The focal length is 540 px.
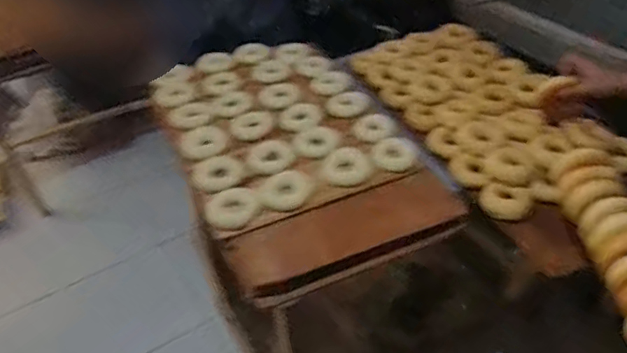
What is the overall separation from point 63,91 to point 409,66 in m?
1.42

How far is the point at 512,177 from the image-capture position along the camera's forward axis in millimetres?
1000

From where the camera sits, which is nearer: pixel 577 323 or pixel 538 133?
pixel 538 133

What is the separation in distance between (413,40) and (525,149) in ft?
1.68

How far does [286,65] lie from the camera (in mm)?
1277

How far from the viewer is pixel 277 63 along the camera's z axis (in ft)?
4.32

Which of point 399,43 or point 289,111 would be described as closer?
point 289,111

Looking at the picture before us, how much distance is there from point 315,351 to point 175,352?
1.629 ft

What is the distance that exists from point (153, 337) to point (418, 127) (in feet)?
3.28

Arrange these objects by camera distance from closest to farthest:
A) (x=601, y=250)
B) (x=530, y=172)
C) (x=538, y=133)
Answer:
(x=601, y=250) < (x=530, y=172) < (x=538, y=133)

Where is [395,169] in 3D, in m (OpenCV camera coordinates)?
(0.158, -0.014, 1.033)

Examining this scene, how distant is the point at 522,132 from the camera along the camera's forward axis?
1.09 meters

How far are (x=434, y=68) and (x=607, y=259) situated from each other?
726 mm

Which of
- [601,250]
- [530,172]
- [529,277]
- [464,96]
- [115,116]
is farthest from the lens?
[115,116]

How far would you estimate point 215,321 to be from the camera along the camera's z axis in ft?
5.39

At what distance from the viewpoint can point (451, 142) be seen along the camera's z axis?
1.09 meters

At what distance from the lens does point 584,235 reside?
0.75 metres

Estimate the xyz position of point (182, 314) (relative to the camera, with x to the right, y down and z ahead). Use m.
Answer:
(-0.388, 0.411, 1.651)

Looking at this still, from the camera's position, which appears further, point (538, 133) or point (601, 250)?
point (538, 133)

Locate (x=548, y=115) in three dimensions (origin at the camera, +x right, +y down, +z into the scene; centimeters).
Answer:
(49.5, -12.8, 110.7)

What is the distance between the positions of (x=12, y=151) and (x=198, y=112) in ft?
4.32

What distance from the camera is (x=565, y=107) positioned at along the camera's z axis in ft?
3.62

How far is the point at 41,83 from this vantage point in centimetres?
198.4
